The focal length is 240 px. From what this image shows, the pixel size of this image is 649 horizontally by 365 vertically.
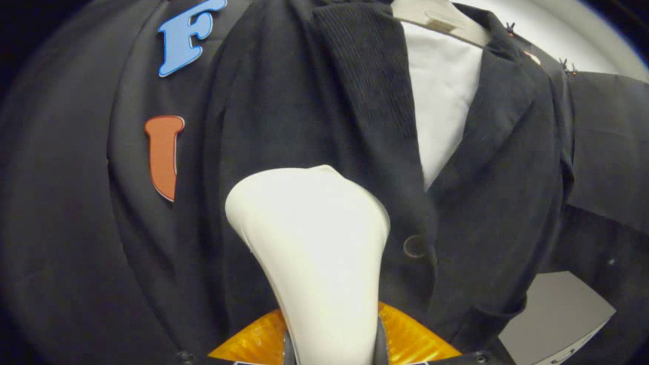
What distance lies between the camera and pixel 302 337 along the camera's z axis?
0.085m

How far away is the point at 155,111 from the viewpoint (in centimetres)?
52.6

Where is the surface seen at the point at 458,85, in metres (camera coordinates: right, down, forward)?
(0.106, -0.097, 0.164)

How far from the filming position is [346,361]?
0.075 m

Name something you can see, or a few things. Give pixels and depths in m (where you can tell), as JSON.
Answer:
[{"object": "pale hanger", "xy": [433, 7]}, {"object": "dark jacket", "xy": [317, 100]}, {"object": "white steamer", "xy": [310, 249]}, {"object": "white shirt", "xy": [440, 100], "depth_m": 0.166}, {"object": "button", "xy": [414, 246]}]

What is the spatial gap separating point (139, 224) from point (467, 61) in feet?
2.762

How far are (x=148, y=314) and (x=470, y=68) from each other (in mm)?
1092

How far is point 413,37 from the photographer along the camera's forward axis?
0.524ft

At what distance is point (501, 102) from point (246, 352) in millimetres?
261

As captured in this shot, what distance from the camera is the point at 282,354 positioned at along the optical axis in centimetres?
7.3

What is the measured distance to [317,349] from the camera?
8.0 cm

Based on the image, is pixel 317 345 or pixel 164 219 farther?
pixel 164 219

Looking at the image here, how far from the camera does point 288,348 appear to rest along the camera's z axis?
8.0 centimetres

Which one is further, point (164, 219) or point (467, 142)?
point (164, 219)

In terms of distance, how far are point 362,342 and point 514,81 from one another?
0.265 m

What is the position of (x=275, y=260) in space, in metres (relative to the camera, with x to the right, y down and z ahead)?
(-0.023, 0.041, 0.106)

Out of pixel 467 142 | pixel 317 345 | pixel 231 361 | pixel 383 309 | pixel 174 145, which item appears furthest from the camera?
pixel 174 145

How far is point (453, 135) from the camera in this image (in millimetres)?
168
